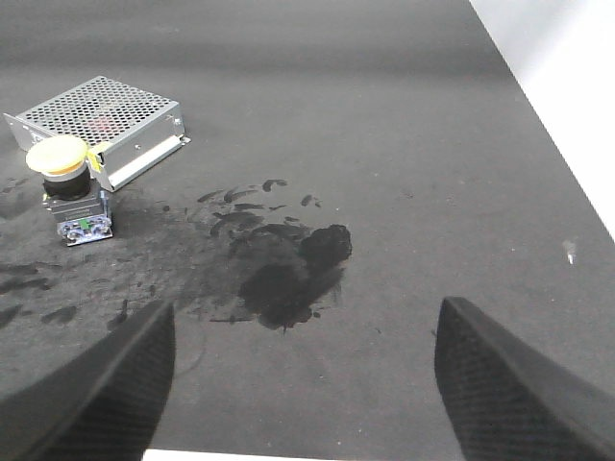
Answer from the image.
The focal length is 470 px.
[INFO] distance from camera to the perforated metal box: 41.3cm
